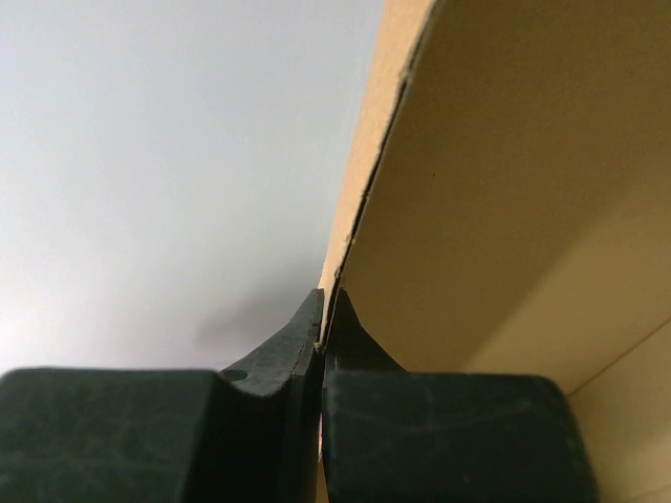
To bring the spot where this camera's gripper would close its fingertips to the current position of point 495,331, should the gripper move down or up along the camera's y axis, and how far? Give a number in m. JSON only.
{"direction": "down", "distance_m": 0.026}

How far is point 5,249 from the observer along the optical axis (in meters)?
0.568

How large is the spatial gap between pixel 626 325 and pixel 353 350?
0.711 ft

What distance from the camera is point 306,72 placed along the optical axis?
507 mm

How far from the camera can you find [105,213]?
0.572 meters

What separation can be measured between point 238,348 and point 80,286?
0.371 meters

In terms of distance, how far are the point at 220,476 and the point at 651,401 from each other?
28.3 centimetres

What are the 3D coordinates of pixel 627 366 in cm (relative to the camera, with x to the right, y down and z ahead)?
(17.5, 7.2, 25.2)

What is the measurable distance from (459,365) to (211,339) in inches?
29.24

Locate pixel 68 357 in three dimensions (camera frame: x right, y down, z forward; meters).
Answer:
(-0.529, 0.209, 0.785)

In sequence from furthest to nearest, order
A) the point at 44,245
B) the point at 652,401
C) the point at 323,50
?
the point at 44,245 → the point at 323,50 → the point at 652,401

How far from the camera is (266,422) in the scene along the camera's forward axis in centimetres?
4.8

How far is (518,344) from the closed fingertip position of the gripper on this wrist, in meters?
0.138

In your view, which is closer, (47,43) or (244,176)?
(47,43)

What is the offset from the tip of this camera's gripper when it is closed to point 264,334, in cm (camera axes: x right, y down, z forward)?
(-17.2, 17.3, 77.5)

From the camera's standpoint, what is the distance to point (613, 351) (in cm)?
25.2

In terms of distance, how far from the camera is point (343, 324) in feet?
0.353

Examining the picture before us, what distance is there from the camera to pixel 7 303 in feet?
2.103

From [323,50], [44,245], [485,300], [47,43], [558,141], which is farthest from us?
[44,245]

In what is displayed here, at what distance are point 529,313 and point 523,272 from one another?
3.4 centimetres

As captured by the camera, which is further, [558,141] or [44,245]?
[44,245]

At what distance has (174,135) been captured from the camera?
51.8 centimetres

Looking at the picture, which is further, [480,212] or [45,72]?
[45,72]

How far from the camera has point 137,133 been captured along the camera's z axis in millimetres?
503

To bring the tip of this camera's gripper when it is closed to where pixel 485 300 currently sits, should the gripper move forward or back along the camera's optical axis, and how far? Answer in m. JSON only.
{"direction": "forward", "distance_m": 0.052}

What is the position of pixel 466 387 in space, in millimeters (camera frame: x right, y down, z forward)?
(10, 11, 33)

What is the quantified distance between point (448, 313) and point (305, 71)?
0.405m
